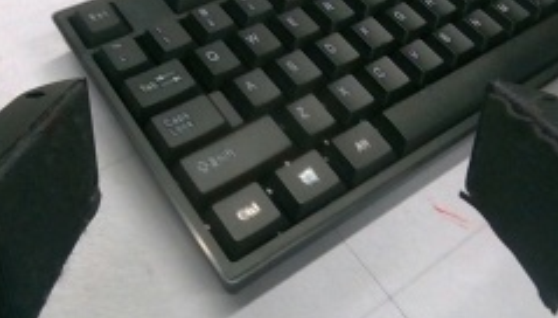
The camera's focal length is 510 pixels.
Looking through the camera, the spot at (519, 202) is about 9.1 centimeters away.
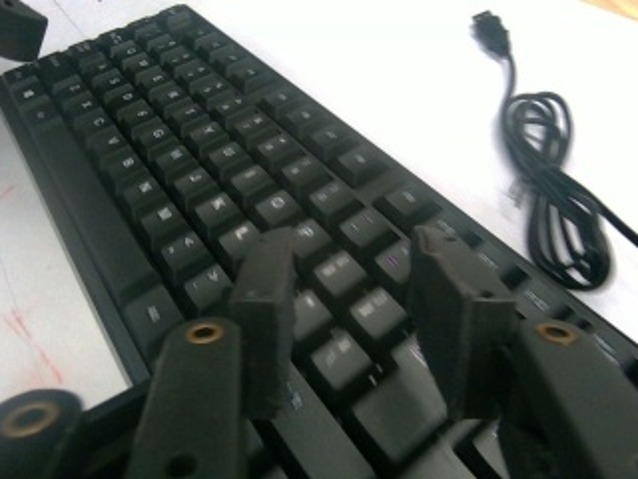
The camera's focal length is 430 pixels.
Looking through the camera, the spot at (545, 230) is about 17.7 centimeters away.
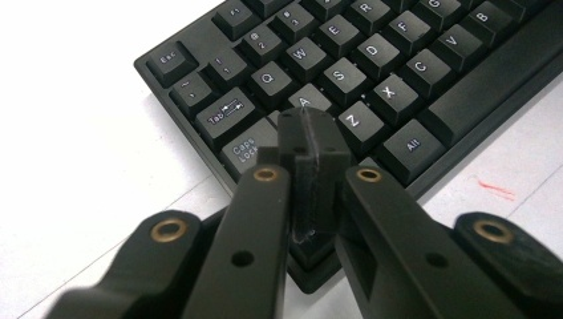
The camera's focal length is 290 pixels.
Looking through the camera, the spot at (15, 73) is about 16.2 centimeters away.
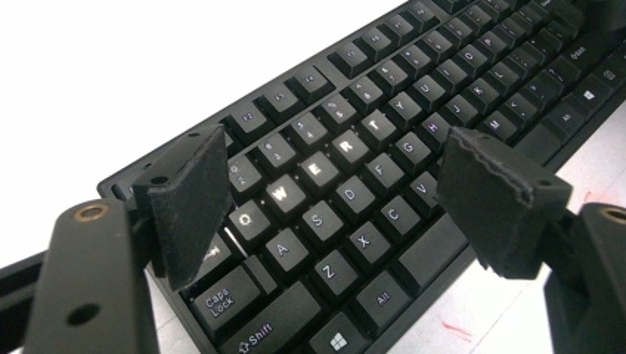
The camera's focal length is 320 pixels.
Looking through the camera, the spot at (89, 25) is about 19.4 centimeters away.
